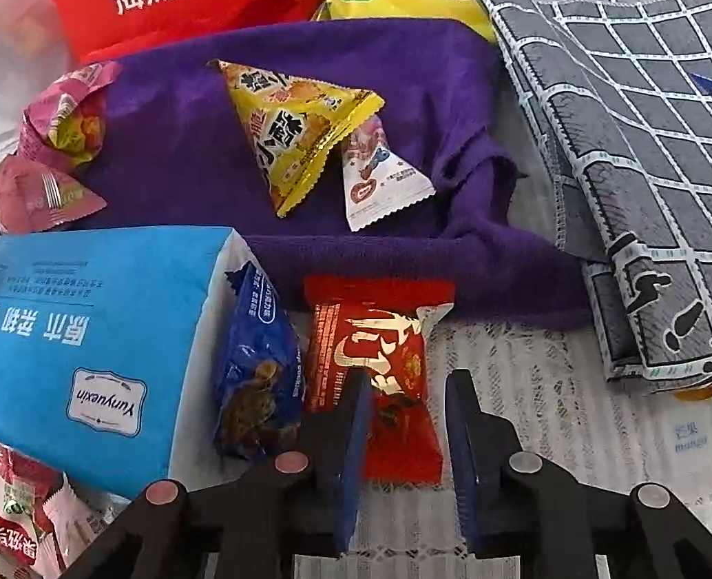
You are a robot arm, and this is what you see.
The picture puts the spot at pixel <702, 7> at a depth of one hundred ninety-two millimetres.
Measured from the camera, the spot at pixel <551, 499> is sixty-three millimetres away.
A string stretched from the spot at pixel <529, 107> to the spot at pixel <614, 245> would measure one hundred twenty-six millimetres.
